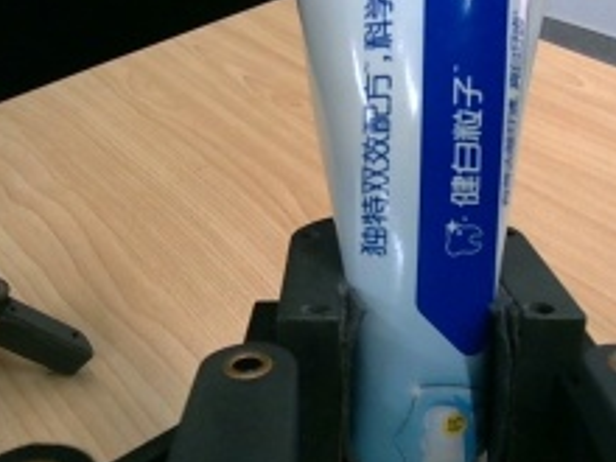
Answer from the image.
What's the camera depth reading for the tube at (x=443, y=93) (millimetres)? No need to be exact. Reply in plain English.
Its depth is about 73 millimeters.
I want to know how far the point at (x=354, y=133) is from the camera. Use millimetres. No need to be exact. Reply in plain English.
The camera is 78 millimeters from the point at (x=354, y=133).
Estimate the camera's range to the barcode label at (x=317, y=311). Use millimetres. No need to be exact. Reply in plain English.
I don't see the barcode label anywhere in the frame.
